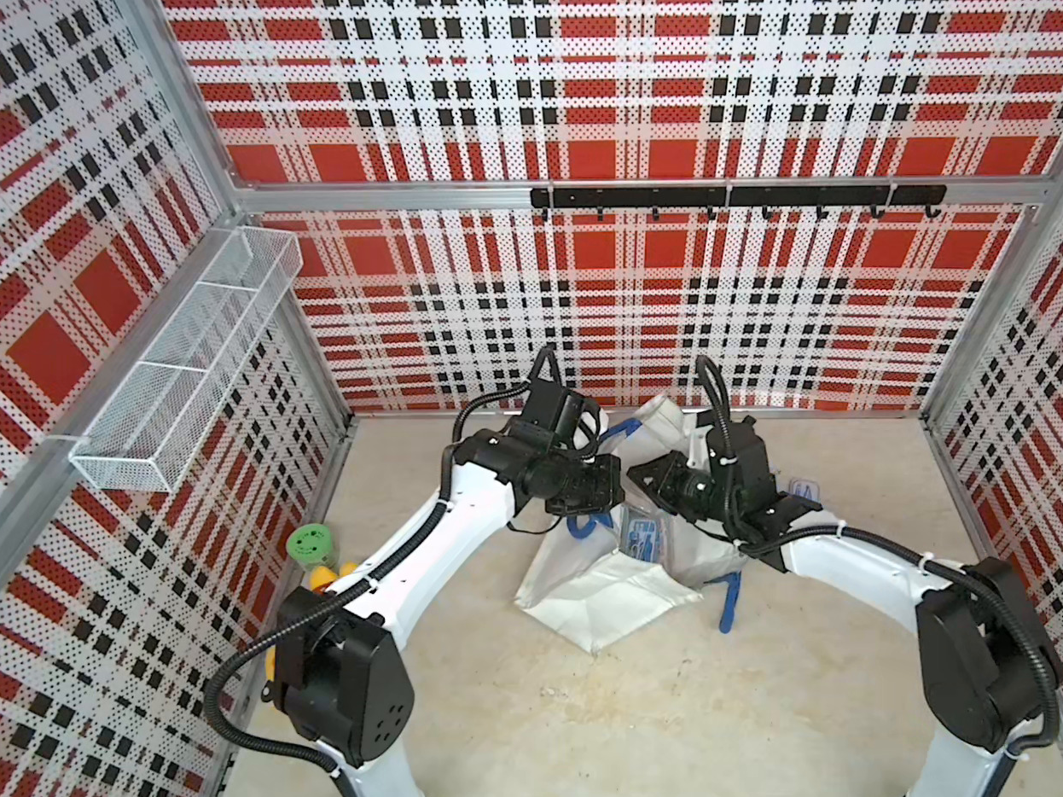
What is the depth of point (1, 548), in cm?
54.7
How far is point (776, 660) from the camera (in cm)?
92.4
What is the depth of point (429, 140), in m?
0.871
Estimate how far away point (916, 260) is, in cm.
102.3
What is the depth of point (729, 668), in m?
0.909
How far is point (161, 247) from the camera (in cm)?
79.1
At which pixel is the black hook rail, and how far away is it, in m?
(654, 198), 0.895 m
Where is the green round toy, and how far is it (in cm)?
(310, 543), 99.5 cm
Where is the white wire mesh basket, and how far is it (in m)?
(142, 438), 0.695 m
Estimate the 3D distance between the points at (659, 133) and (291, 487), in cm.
84.1
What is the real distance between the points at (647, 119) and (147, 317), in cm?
68.1
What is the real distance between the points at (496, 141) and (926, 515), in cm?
90.3
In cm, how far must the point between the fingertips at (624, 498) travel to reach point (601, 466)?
10.6
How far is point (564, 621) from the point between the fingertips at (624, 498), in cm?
20.5
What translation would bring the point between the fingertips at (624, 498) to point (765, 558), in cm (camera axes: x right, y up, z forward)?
15.3, -6.0, -15.5
